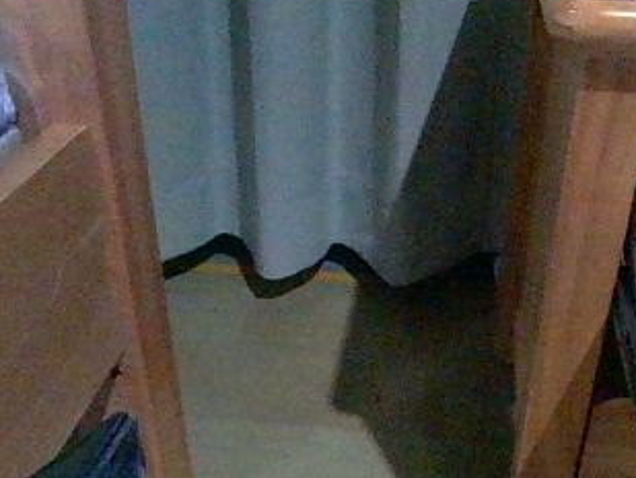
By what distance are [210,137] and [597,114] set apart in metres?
0.664

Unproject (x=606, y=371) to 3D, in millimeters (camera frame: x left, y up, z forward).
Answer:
(-169, -78, 465)

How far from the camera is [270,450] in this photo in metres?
0.810

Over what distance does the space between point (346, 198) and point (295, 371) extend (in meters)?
0.225

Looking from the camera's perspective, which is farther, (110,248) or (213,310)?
(213,310)

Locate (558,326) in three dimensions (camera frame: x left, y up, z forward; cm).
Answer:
(-13.5, -4.9, 44.9)

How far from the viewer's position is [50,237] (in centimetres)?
46.3

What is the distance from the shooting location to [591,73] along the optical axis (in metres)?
0.374

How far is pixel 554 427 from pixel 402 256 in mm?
523

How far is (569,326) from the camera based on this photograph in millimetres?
447

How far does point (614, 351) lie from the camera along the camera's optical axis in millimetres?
459

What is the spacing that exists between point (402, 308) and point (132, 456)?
3.134ft

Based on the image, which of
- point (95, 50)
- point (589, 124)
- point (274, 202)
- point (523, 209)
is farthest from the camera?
point (274, 202)

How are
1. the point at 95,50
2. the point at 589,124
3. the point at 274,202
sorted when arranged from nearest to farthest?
the point at 589,124, the point at 95,50, the point at 274,202

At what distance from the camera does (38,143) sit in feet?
1.547

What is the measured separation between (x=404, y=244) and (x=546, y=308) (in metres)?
0.535

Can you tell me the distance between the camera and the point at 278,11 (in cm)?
85.4

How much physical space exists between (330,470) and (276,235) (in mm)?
320

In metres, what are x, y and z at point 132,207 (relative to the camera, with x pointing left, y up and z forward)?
(0.121, 0.021, 0.558)

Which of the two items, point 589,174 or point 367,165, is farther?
point 367,165

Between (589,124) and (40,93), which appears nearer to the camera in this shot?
(589,124)

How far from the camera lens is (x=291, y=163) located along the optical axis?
956mm

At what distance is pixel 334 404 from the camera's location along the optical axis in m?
0.872
